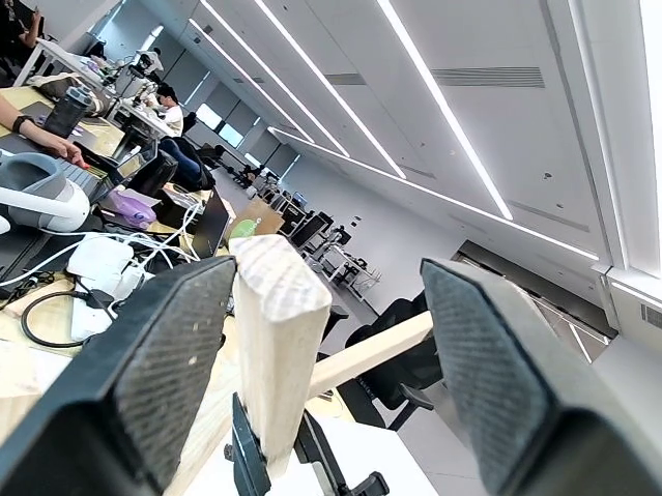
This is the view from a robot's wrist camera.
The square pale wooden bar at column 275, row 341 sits 10.9 cm from the camera.
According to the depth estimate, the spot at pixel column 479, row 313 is 6.6 cm from the camera.
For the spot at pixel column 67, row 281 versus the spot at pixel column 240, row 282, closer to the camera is the spot at pixel column 240, row 282.
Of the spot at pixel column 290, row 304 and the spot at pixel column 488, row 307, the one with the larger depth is the spot at pixel column 290, row 304.
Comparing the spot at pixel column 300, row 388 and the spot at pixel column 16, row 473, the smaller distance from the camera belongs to the spot at pixel column 16, row 473.
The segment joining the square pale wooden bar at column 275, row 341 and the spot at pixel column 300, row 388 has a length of 4.7 cm.
